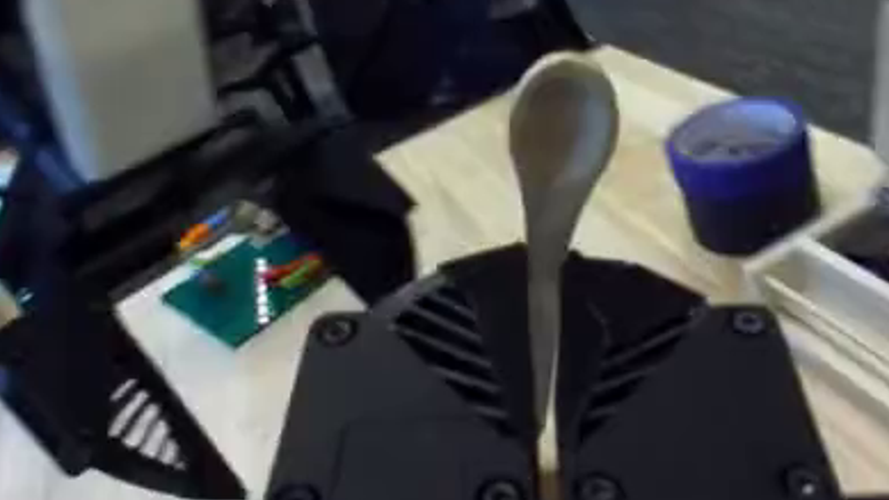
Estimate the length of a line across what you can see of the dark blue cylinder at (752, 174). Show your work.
True size ≈ 8.7 cm
Endpoints: (684, 198), (812, 154)
Apparent size = √((812 - 684)² + (198 - 154)²) = 135 px
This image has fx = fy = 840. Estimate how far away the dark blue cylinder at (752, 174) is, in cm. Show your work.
Depth = focal length × true size / apparent size = 840 × 8.7 / 135 = 54.1 cm
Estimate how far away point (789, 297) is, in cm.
47.3
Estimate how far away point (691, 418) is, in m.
0.124
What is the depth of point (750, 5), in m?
3.069
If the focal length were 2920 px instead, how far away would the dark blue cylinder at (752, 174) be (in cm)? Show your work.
Depth = focal length × true size / apparent size = 2920 × 8.7 / 135 = 188.2 cm
